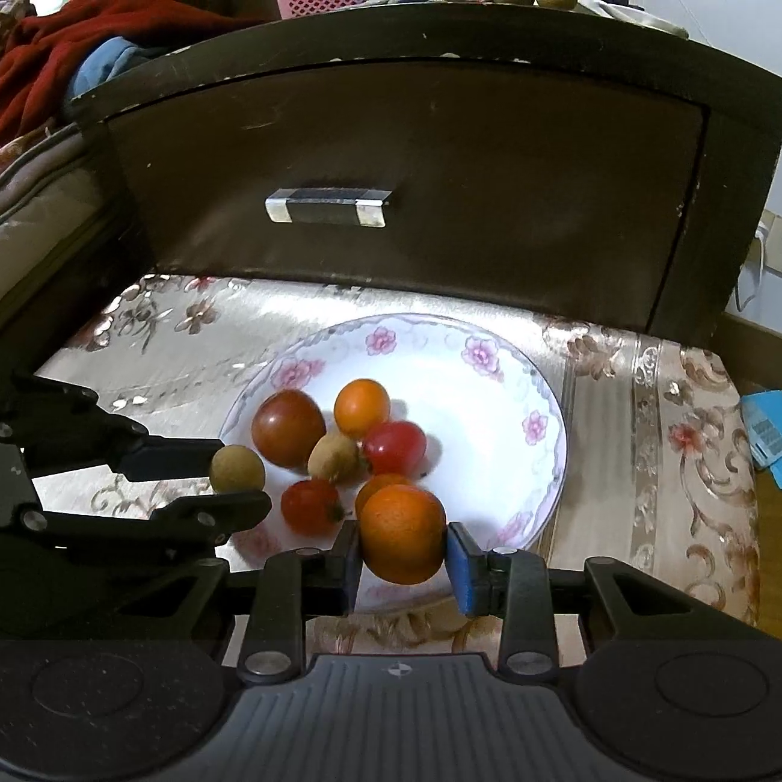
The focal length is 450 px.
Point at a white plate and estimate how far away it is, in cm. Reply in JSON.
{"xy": [488, 414], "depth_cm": 24.3}
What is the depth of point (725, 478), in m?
0.210
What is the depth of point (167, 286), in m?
0.373
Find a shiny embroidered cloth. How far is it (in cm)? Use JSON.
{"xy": [658, 487], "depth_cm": 21.4}
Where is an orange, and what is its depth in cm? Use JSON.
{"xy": [401, 522], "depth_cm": 12.5}
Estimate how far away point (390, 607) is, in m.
0.165
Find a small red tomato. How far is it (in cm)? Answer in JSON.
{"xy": [394, 446], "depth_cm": 21.6}
